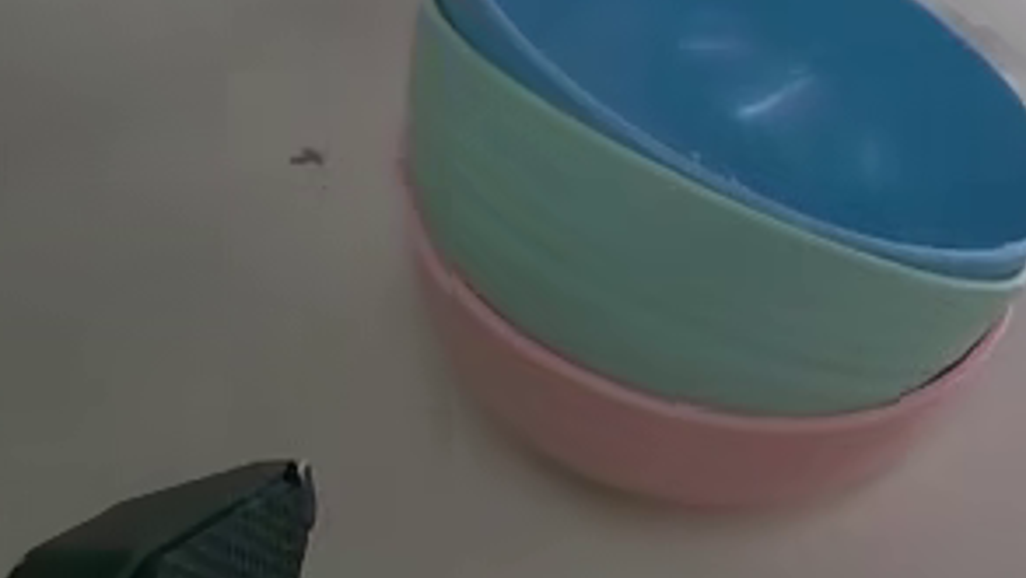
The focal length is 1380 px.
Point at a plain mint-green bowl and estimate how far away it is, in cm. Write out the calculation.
Pixel: (632, 267)
Endpoints: (410, 140), (935, 374)
Size in pixels = √((935 - 410)² + (374 - 140)²) = 575 px
Real size ≈ 11.3 cm
Distance from the camera = focal length · real size / size in pixels = 1380 · 11.3 / 575 = 27.1 cm
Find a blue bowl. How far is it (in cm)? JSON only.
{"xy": [656, 5], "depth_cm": 32.2}
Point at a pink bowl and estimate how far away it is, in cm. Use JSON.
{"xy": [642, 443], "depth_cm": 27.4}
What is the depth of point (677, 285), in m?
0.25
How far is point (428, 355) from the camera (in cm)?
29.9
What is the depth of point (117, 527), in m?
0.08
